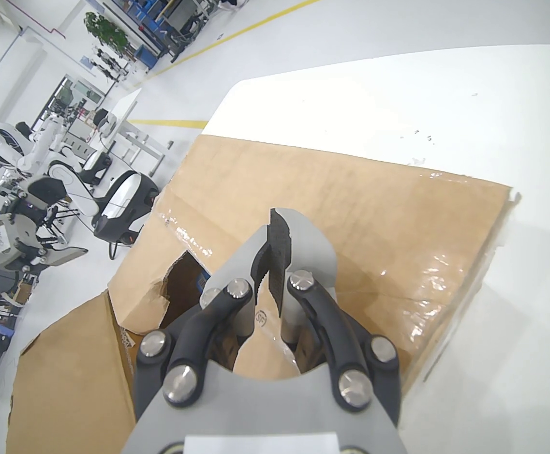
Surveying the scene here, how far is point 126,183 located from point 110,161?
259.3 cm

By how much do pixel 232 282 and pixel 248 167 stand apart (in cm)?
12.9

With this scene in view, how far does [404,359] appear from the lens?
87 millimetres

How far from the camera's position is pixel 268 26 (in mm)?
2353

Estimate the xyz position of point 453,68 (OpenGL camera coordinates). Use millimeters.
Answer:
(238, 212, -289)

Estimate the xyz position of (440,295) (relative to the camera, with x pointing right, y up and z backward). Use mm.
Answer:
(63, -26, -85)

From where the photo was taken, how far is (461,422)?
17.1 centimetres

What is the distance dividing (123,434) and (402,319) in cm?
20.1

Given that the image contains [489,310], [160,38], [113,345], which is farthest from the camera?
[160,38]

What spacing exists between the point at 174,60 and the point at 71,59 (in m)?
2.767

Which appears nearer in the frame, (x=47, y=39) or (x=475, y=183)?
(x=475, y=183)

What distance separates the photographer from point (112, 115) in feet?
5.412

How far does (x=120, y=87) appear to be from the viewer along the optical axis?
5184mm

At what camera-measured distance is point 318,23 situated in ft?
5.820

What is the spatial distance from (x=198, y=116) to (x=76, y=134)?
2.597 metres

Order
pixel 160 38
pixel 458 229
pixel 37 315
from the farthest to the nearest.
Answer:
pixel 160 38, pixel 37 315, pixel 458 229

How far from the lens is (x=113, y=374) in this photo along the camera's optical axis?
0.630ft

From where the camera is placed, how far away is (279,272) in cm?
10.7

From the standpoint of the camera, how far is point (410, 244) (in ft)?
0.320

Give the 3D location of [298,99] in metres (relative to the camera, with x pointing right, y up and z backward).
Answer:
(0.045, 0.262, -0.475)

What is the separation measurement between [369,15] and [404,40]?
0.467 meters

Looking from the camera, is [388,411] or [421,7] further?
[421,7]

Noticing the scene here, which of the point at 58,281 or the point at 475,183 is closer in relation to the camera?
the point at 475,183
